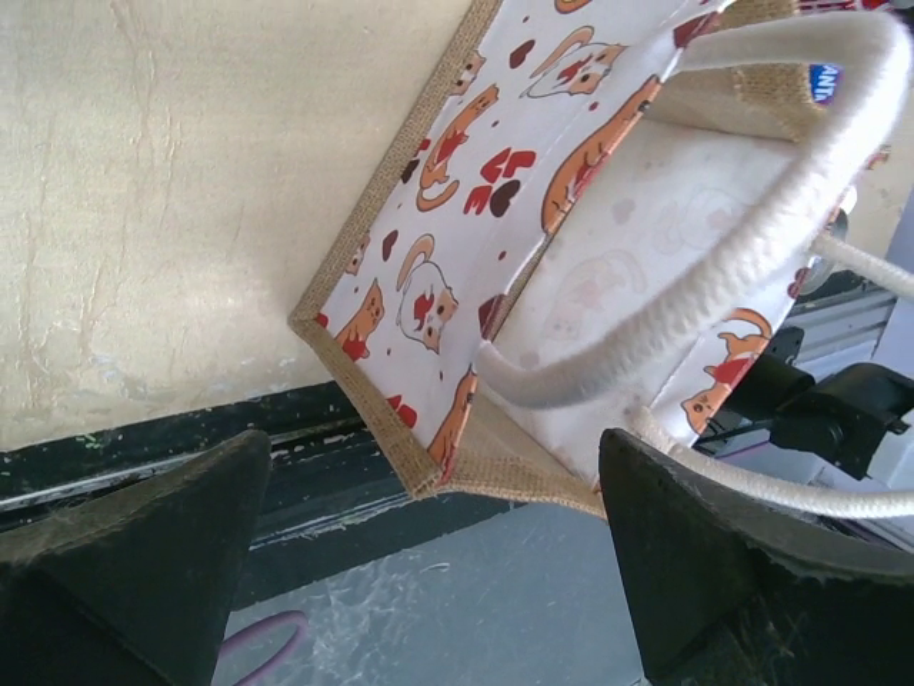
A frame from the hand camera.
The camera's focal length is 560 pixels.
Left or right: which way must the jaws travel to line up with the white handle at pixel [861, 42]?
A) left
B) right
B
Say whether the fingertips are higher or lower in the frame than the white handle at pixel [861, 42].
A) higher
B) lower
B
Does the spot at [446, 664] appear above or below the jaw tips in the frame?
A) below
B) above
A
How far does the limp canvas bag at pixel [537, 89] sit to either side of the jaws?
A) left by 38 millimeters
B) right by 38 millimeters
B
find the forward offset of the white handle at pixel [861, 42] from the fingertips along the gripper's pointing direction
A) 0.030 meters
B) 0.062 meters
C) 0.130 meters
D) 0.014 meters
A
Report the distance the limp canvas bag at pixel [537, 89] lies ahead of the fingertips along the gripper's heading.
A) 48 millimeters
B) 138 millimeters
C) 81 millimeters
B
